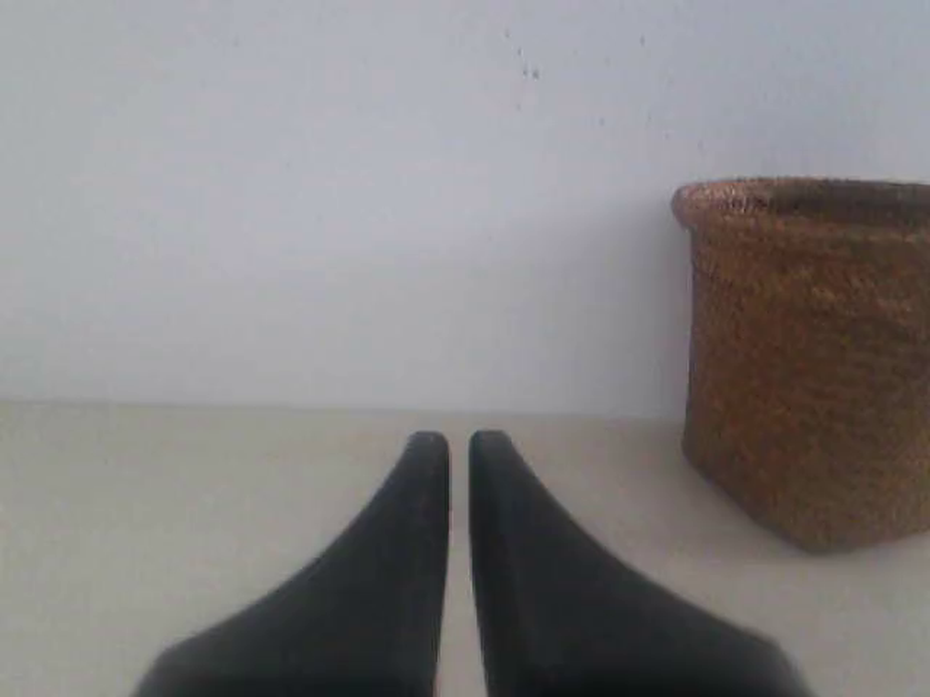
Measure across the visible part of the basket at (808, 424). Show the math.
Physical span: about 31.2 cm
Edges: (801, 179), (801, 545)
Span in pixels = 545 - 179 = 366 px
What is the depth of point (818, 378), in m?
0.48
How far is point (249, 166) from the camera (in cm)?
63.7
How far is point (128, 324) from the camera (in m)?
0.69
